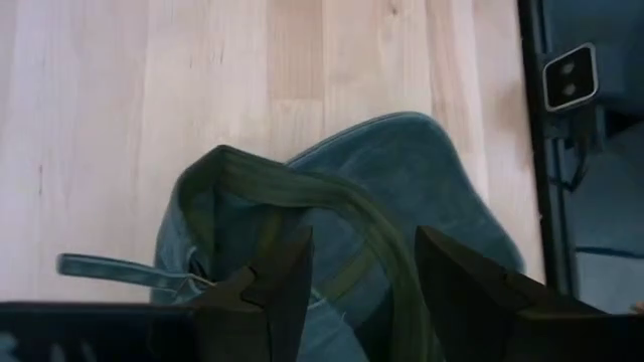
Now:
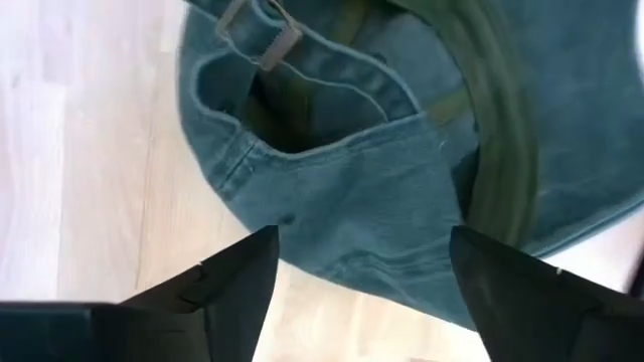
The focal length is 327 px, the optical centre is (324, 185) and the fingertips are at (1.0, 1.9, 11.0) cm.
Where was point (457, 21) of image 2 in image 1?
[349, 205]
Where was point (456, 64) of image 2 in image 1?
[358, 231]
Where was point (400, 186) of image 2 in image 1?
[324, 351]
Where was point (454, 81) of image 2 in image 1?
[358, 245]
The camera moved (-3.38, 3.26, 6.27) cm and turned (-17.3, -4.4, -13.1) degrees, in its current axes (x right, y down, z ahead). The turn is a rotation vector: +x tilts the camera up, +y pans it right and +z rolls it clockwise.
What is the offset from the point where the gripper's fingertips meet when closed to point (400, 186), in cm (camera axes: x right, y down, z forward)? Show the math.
Same point in image 1: (324, 351)
Lens distortion: small
Without the rotation = (324, 351) rotated by (17.3, 4.4, 13.1) degrees = (324, 240)
Shift in x = 324 - 400 = -76 px
Pixels from centre = 324 - 324 = 0 px
Depth = (focal length * move right - pixels from centre * move ahead) / shift = (327 * (-3.38) - 0 * 6.27) / (-76) = (-1105.26 - 0) / (-76) = -1105.26 / (-76) = 14.5 cm
Right of the camera = (x - centre x) * depth / focal length = (400 - 324) * 14.5 / 327 = 3.4 cm
Down from the camera = (y - centre y) * depth / focal length = (186 - 185) * 14.5 / 327 = 0.0 cm
From the fingertips = (right, down, depth) - fingertips = (3.4, 0.0, 14.5) - (1.0, 1.9, 11.0) = (2.4, -1.9, 3.5) cm
Between the fingers? no
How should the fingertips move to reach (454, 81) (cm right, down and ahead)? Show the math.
Same point in image 1: (358, 245)
Lens distortion: small
Without the rotation = (358, 245) rotated by (17.3, 4.4, 13.1) degrees = (380, 155)
Shift in x = 380 - 454 = -74 px
Pixels from centre = 380 - 324 = 56 px
Depth = (focal length * move right - pixels from centre * move ahead) / shift = (327 * (-3.38) - 56 * 6.27) / (-74) = (-1105.26 - 351.12) / (-74) = -1456.38 / (-74) = 19.7 cm
Right of the camera = (x - centre x) * depth / focal length = (454 - 324) * 19.7 / 327 = 7.8 cm
Down from the camera = (y - centre y) * depth / focal length = (81 - 185) * 19.7 / 327 = -6.3 cm
From the fingertips = (right, down, depth) - fingertips = (7.8, -6.3, 19.7) - (1.0, 1.9, 11.0) = (6.8, -8.2, 8.7) cm
Between the fingers? no
